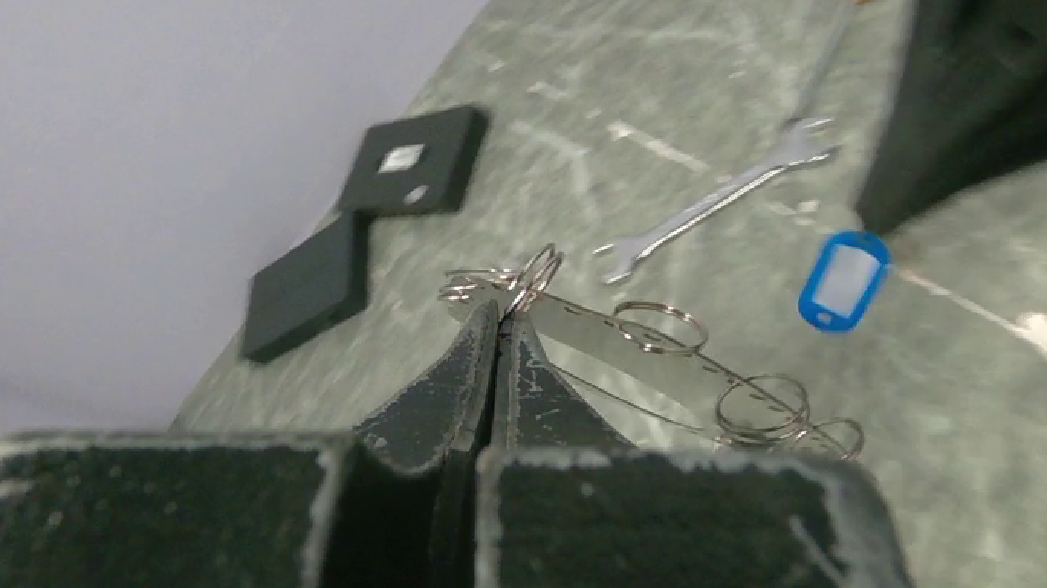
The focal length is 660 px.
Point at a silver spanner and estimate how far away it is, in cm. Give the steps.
Pixel: (797, 151)
Endpoints: (613, 257), (811, 139)
Size in the image = √((811 − 613)² + (257 − 139)²) = 230 px
Physical size ≈ 14.2 cm
Distance = focal length × physical size ÷ size in the image = 660 × 14.2 ÷ 230 = 40.7 cm
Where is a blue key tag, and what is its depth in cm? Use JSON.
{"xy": [850, 269], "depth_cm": 22.1}
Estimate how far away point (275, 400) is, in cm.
61.5
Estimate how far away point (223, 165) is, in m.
0.642
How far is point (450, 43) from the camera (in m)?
0.706
